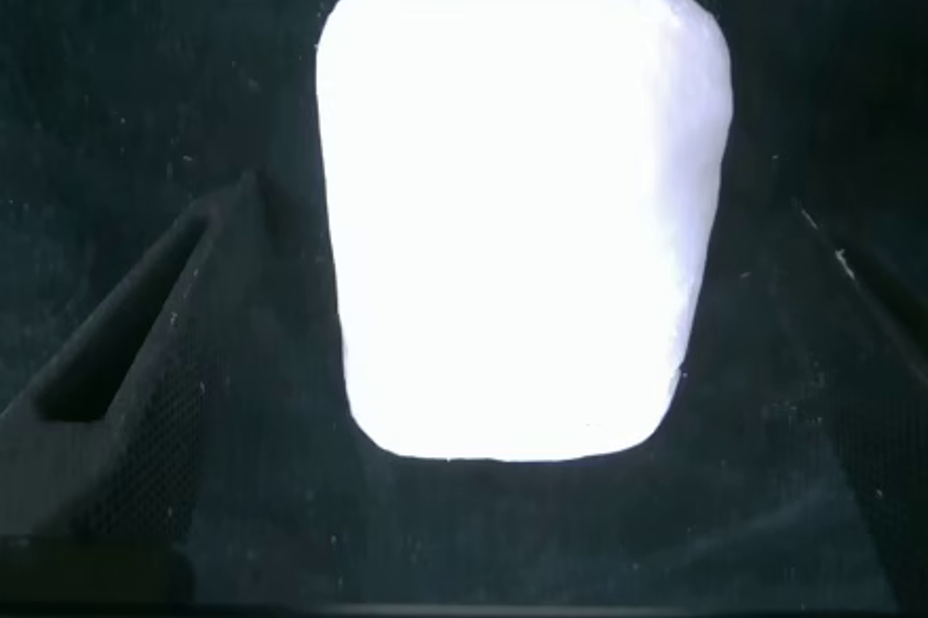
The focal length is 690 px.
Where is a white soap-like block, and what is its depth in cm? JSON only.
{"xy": [526, 89], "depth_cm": 9.0}
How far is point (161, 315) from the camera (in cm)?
9.0
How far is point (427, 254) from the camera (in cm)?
10.4
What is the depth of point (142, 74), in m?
0.105
